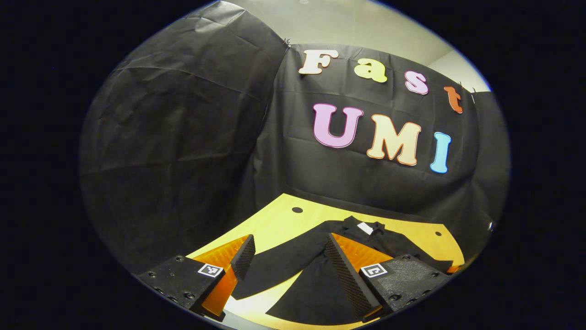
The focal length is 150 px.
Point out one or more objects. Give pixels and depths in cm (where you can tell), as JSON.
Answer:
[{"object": "table", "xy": [279, 220], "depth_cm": 51.6}, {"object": "white label", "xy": [365, 228], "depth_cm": 47.0}, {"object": "garment", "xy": [316, 284]}]

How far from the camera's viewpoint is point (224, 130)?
0.655 m

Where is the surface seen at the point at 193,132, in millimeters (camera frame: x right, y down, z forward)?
(-415, -160, 487)

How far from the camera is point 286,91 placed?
953 mm

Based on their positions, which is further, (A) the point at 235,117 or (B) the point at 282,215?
(A) the point at 235,117

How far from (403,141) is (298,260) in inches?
33.22

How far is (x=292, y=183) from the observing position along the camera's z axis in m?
0.988

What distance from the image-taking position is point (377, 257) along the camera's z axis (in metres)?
0.073

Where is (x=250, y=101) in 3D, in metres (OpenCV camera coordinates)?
(-0.257, -0.451, 0.775)

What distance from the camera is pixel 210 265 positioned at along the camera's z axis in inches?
2.54

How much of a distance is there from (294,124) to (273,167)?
367 mm

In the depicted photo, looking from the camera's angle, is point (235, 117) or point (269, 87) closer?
point (235, 117)

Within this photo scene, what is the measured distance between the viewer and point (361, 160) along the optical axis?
2.562 ft

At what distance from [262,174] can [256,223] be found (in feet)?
1.856

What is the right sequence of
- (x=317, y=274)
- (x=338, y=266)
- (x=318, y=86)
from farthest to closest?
(x=318, y=86) → (x=317, y=274) → (x=338, y=266)

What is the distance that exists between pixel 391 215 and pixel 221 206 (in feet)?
3.364

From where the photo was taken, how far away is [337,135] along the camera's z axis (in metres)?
0.829

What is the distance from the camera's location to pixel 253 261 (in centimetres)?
29.0
